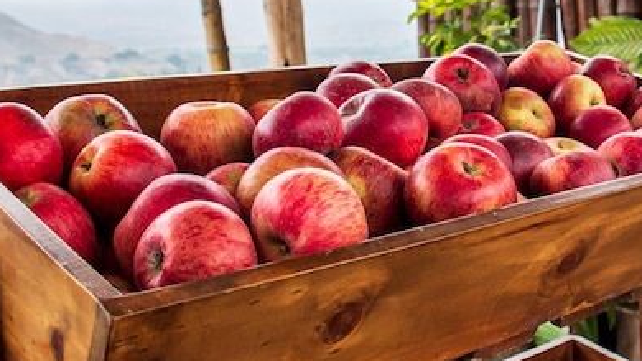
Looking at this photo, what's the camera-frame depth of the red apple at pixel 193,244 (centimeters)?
From where the picture was taken, the red apple at pixel 193,244 is about 86.9 centimeters away.
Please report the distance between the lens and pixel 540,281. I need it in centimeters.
Pixel 540,281 appears at a camera distance of 100.5 centimeters.
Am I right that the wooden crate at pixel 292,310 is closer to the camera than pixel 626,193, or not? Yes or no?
yes
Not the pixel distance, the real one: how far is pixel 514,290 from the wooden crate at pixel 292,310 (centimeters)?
The 3D distance between pixel 514,290 and the wooden crate at pixel 292,310 comes to 21.7 centimeters.
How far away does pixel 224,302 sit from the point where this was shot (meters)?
In camera coordinates, pixel 224,302 has a depth of 0.818 meters.
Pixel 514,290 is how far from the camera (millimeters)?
Measured from the camera, pixel 514,290 is 989 millimeters away.
